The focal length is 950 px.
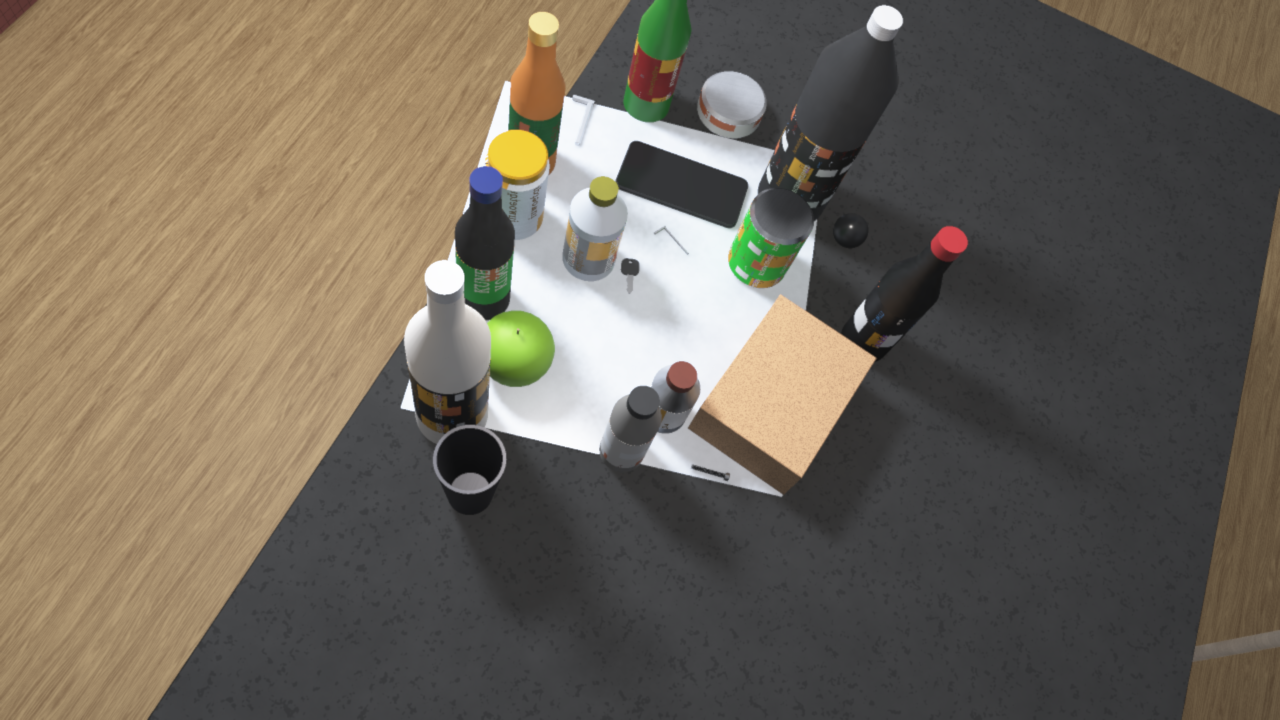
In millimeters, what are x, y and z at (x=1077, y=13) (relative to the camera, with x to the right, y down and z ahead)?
(1231, -975, 2681)

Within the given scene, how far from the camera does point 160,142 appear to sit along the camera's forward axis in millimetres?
2058

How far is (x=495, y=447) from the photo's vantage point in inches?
35.77

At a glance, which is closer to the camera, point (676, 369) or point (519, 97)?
point (676, 369)

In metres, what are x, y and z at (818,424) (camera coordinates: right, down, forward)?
(0.189, 0.068, 1.007)

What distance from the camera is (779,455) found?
38.81 inches

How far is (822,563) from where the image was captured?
1016 millimetres

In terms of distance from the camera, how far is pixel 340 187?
6.834 ft

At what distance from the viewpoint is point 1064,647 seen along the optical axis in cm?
102.1

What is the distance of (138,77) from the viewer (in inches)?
83.24

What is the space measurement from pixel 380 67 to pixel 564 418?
150.3 centimetres

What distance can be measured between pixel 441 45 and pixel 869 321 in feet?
5.23

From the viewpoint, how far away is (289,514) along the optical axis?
94.9 centimetres

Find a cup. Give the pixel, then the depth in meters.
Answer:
(469, 467), 0.978 meters

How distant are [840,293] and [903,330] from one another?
129 millimetres

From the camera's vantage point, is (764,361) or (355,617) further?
(764,361)

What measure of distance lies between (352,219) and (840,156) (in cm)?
131.0

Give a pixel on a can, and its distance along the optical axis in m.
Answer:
(731, 104), 1.204 m

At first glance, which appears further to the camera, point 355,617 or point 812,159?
point 812,159
